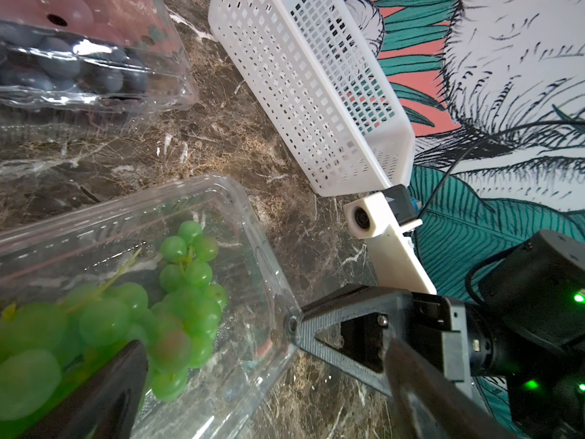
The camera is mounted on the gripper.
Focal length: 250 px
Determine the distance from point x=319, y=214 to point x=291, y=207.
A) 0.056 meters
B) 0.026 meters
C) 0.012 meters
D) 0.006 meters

A

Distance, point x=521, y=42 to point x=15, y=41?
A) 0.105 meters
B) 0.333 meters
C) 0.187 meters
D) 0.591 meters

D

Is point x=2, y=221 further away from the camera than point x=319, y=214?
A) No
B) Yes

A

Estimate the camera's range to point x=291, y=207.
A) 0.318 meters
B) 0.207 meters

A

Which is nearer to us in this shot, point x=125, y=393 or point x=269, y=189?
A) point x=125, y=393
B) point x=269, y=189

A

